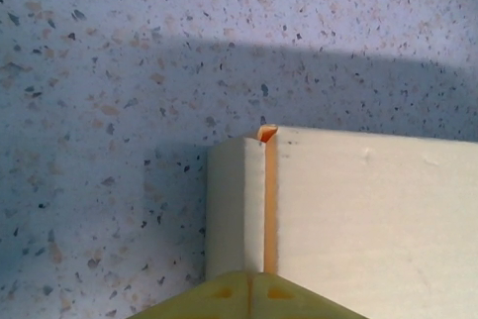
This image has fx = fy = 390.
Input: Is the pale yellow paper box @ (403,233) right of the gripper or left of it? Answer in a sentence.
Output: The side of the gripper that the pale yellow paper box @ (403,233) is on is the right.
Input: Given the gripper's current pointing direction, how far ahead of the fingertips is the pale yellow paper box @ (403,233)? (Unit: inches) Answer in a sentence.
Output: The approach-axis offset between the TCP and the pale yellow paper box @ (403,233) is 1 in.
